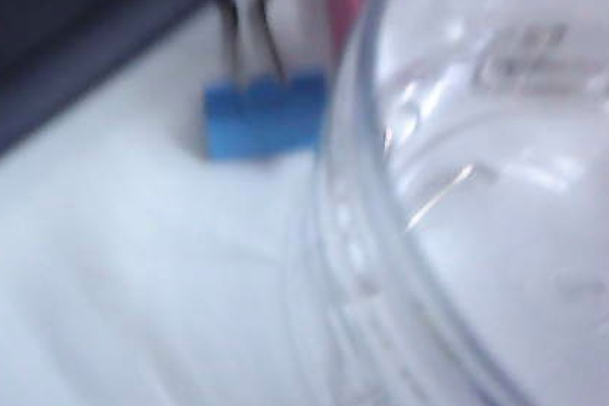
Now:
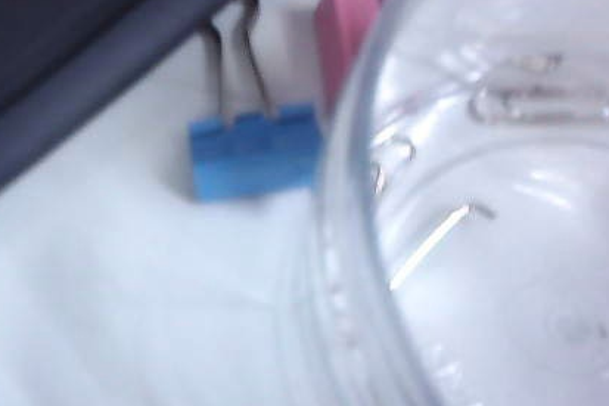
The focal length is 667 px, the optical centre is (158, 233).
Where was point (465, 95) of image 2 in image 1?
[471, 63]
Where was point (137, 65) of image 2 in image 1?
[157, 30]
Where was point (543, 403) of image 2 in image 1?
[541, 357]
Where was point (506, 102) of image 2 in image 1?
[510, 73]
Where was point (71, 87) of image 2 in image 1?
[93, 46]
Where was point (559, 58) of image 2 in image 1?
[561, 33]
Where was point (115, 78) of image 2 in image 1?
[135, 41]
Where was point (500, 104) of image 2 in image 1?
[504, 74]
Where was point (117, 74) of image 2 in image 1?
[137, 37]
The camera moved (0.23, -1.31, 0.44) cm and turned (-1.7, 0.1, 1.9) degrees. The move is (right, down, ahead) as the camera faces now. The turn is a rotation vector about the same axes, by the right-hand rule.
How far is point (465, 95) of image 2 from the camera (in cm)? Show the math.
Same point in image 1: (471, 63)
Lens distortion: small
With the camera's turn undone = (471, 63) rotated by (1.7, -0.1, -1.9) degrees = (466, 32)
Parallax in y = 32 − 95 = -63 px
Pixels from centre = 32 − 233 = -201 px
Depth = (focal length × move down − pixels from centre × move ahead) / parallax = (667 × (-1.31) − (-201) × 0.44) / (-63) = (-873.77 − (-88.44)) / (-63) = -785.33 / (-63) = 12.5 cm
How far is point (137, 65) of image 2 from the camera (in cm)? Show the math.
Same point in image 1: (157, 30)
Lens distortion: small
With the camera's turn undone = (157, 30) rotated by (1.7, -0.1, -1.9) degrees = (149, 8)
Parallax in y = 8 − 65 = -57 px
Pixels from centre = 8 − 233 = -225 px
Depth = (focal length × move down − pixels from centre × move ahead) / parallax = (667 × (-1.31) − (-225) × 0.44) / (-57) = (-873.77 − (-99)) / (-57) = -774.77 / (-57) = 13.6 cm
